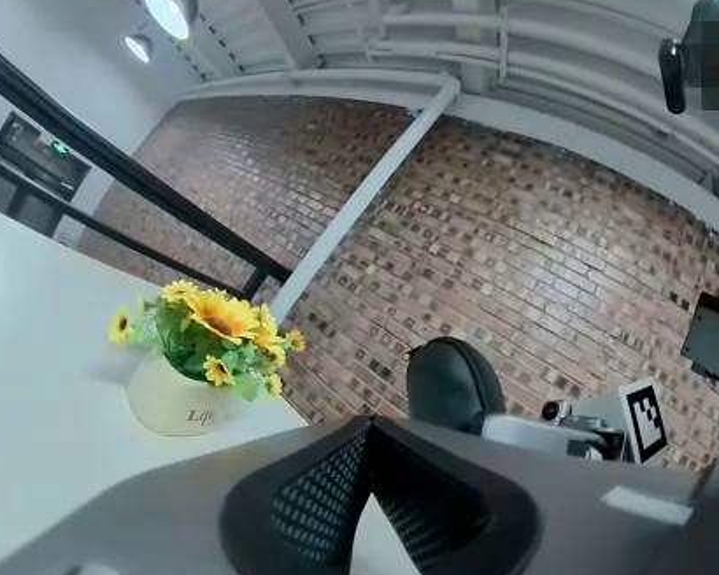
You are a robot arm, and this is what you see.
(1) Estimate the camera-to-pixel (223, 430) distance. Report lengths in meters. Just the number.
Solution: 0.309
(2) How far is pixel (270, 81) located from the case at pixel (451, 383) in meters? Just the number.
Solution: 2.949
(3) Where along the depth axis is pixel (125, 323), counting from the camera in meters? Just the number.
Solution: 0.204
